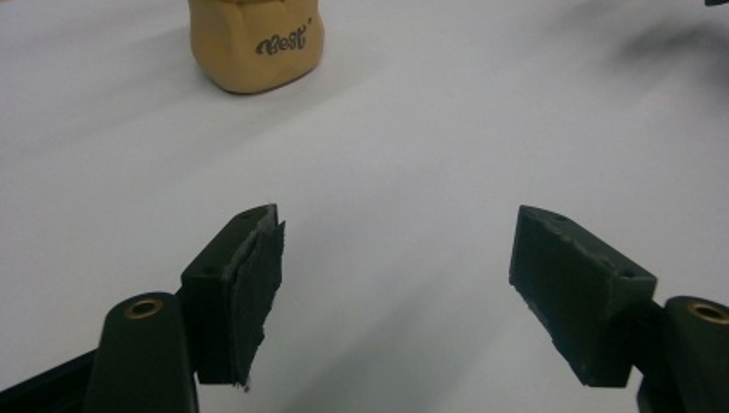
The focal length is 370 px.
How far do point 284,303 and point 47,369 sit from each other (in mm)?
95

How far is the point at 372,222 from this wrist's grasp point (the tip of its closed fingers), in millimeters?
84

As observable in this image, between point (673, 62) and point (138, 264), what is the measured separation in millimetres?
413

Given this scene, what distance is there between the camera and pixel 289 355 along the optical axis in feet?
0.517

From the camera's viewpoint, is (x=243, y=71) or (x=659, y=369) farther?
(x=243, y=71)

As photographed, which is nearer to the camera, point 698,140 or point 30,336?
point 30,336

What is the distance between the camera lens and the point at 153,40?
26.9 cm

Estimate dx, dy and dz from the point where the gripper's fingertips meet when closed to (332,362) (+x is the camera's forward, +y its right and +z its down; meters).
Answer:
(0.044, -0.023, 0.058)

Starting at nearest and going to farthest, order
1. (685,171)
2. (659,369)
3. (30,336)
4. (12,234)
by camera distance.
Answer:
(659,369)
(30,336)
(12,234)
(685,171)

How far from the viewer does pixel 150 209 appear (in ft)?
0.629

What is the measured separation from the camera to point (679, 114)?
27.1 centimetres

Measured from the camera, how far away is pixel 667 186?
23.0 cm

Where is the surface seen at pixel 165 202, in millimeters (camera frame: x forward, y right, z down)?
(195, -104, -2)

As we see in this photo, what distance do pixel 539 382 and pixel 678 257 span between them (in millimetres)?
115

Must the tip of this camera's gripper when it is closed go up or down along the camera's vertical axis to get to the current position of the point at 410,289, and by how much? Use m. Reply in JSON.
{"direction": "down", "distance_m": 0.032}

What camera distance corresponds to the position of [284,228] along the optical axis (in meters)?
0.190

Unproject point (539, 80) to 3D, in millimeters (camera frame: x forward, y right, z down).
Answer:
(280, 131, -96)

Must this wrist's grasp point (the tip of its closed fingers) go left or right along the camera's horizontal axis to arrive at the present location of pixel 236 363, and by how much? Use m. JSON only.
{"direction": "left", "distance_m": 0.034}

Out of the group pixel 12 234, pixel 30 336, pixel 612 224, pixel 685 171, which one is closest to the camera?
pixel 30 336

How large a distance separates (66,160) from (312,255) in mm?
149

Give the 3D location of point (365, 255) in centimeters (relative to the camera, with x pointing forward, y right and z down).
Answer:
(18.6, 0.0, 2.4)

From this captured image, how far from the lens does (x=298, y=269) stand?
18.0cm

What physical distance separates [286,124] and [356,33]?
4.49 inches

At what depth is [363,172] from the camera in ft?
0.708

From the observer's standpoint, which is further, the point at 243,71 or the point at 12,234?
the point at 243,71

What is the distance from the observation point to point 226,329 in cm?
7.0

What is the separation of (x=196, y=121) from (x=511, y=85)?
0.718 ft
